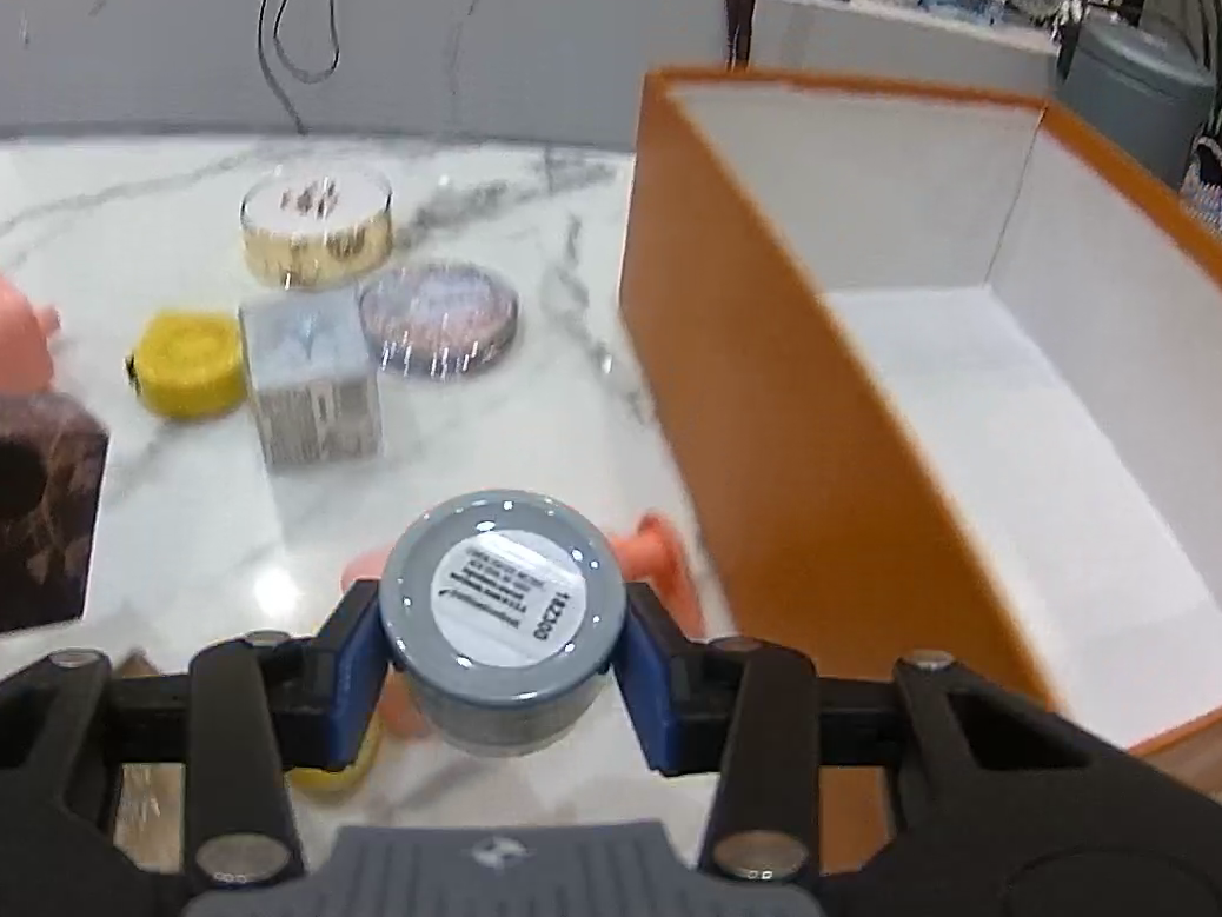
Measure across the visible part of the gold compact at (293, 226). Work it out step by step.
Physical span ≈ 7.4 cm
Opposite edges: (240, 226), (393, 226)
Span in pixels = 393 − 240 = 153 px
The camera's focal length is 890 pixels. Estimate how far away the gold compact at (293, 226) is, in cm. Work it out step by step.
Distance = focal length × physical span / span in pixels = 890 × 7.4 / 153 = 43.0 cm
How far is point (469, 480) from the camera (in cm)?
32.3
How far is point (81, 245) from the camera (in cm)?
44.6
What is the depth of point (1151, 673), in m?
0.249
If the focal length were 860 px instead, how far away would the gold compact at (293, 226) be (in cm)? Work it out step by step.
Distance = focal length × physical span / span in pixels = 860 × 7.4 / 153 = 41.6 cm
